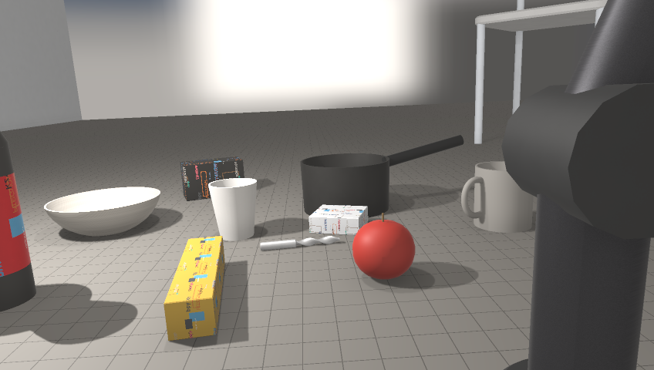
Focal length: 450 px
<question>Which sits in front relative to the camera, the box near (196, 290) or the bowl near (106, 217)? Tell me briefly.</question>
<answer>The box is the nearer one.</answer>
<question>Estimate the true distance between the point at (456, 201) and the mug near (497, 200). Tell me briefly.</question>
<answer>About 203 mm apart.</answer>
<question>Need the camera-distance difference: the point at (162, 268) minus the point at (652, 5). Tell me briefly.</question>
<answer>by 402 mm</answer>
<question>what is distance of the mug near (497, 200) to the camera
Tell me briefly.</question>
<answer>About 698 mm.</answer>
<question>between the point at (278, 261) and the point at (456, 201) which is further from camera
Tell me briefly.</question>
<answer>It's the point at (456, 201).</answer>
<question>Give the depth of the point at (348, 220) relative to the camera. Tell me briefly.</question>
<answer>The depth is 719 mm.</answer>
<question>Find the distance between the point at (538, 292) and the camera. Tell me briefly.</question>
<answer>267 mm.</answer>
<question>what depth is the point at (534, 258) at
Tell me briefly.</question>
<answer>274 mm from the camera.</answer>
